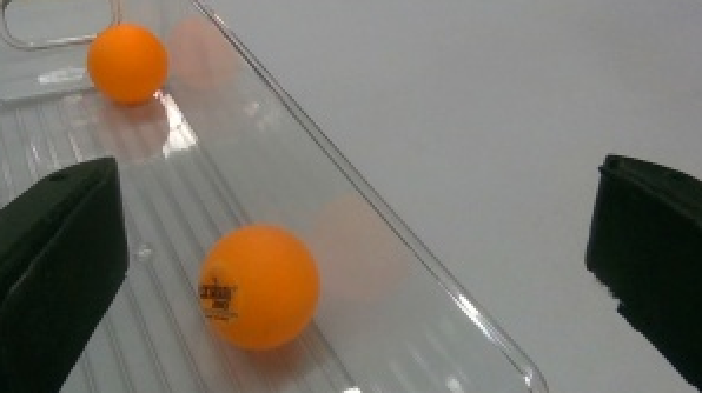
Would you mind estimating how wide the orange ball at <260, 281> is, in centimeters? No need to be exact. Number only.

4

How far into the scene is the orange ball at <260, 281>, counting from the camera, in centimeters? No need to be exact. Number only.

15

